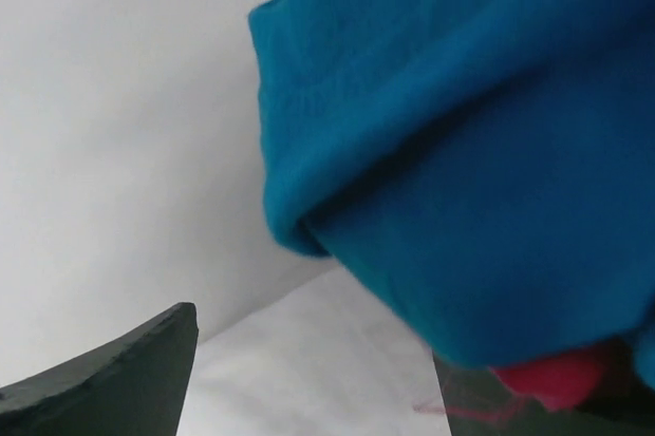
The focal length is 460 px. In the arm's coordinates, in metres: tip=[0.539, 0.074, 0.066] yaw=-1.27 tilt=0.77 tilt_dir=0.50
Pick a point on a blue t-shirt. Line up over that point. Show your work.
Blue t-shirt: at (523, 157)
Where the gripper would land: (331, 278)
Gap right in the picture ≈ 0.047 m
Gap up in the picture ≈ 0.042 m
Picture right, in the arm's axes = (cos(yaw), sin(yaw)) = (cos(-1.27), sin(-1.27)) = (0.296, -0.955)
Picture up, in the arm's axes = (-sin(yaw), cos(yaw)) = (0.955, 0.296)
Move = gap right × picture right + gap up × picture up = 0.047 × (0.296, -0.955) + 0.042 × (0.955, 0.296) = (0.054, -0.032) m
New position = tip + move = (0.539, 0.074) + (0.054, -0.032) = (0.593, 0.042) m
Distance to move = √(0.054² + (-0.032)²) = 0.063 m
Lined up already (within 0.02 m)? 0.063 ≥ 0.02, so no
